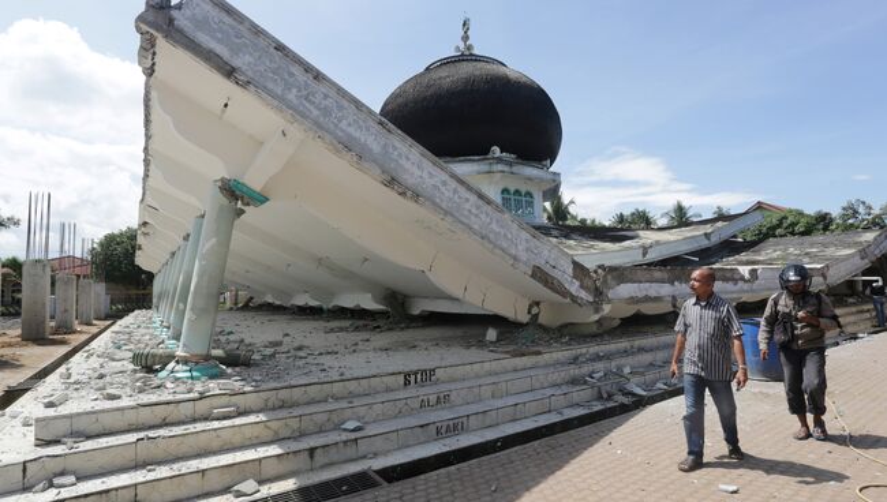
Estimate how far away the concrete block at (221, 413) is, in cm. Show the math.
Endpoints: (209, 416), (237, 412)
Actual span ≈ 22.9 cm
Apparent span = √((237 - 209)² + (416 - 412)²) = 28 px
Focal length ≈ 520 px
Distance from the camera = focal length × actual span / apparent span = 520 × 22.9 / 28 = 425.3 cm
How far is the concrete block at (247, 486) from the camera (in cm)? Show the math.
Endpoints: (231, 494), (258, 483)
Actual span ≈ 19.5 cm
Apparent span = √((258 - 231)² + (494 - 483)²) = 29 px
Distance from the camera = focal length × actual span / apparent span = 520 × 19.5 / 29 = 349.7 cm
